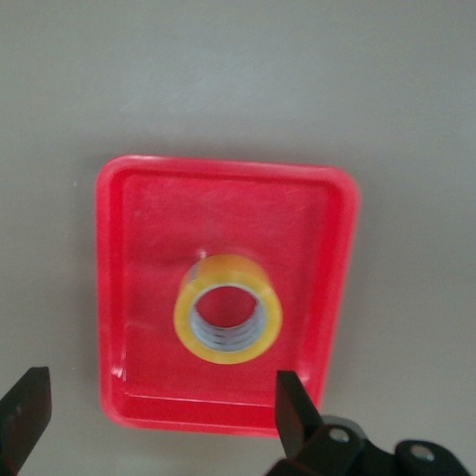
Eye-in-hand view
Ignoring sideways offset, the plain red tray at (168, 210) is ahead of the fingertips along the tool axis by 26.6cm.
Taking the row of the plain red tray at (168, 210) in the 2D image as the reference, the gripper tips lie below it.
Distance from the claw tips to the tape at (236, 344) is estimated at 27.3cm.
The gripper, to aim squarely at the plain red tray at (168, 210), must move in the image up.
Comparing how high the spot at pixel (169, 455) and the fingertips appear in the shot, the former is lower.
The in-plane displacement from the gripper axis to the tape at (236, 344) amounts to 6.2cm to the right and 8.6cm down.
